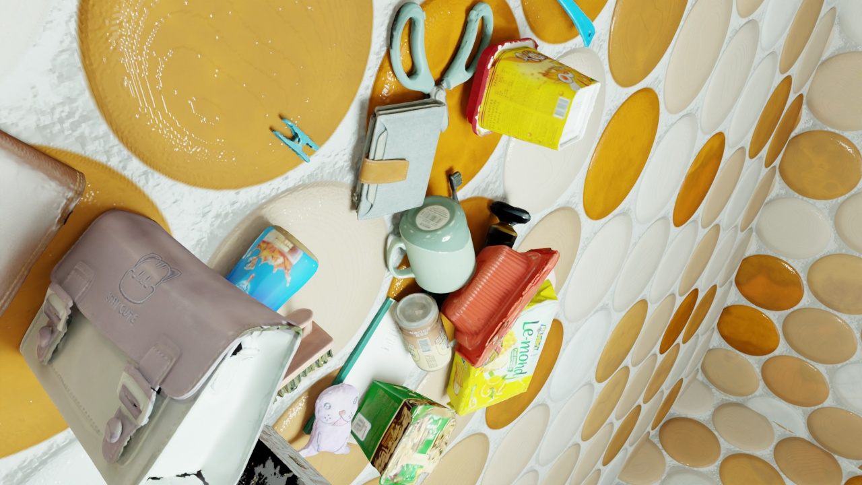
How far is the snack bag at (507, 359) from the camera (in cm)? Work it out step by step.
Edges: (447, 395), (558, 306)
Real span ≈ 23.5 cm
Span in pixels = sqrt((558 - 447)^2 + (395 - 306)^2) = 142 px
Focal length ≈ 620 px
Depth = focal length * real span / span in pixels = 620 * 23.5 / 142 = 102.6 cm
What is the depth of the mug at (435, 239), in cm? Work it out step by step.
Edges: (432, 195), (432, 293)
Real span ≈ 12.3 cm
Span in pixels = 293 - 195 = 98 px
Depth = focal length * real span / span in pixels = 620 * 12.3 / 98 = 77.8 cm
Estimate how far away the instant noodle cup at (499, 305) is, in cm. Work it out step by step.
Edges: (549, 248), (467, 362)
Real span ≈ 19.0 cm
Span in pixels = sqrt((549 - 467)^2 + (362 - 248)^2) = 140 px
Depth = focal length * real span / span in pixels = 620 * 19.0 / 140 = 84.1 cm
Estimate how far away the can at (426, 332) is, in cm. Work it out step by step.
Edges: (408, 295), (438, 370)
Real span ≈ 11.1 cm
Span in pixels = sqrt((438 - 408)^2 + (370 - 295)^2) = 81 px
Depth = focal length * real span / span in pixels = 620 * 11.1 / 81 = 85.0 cm
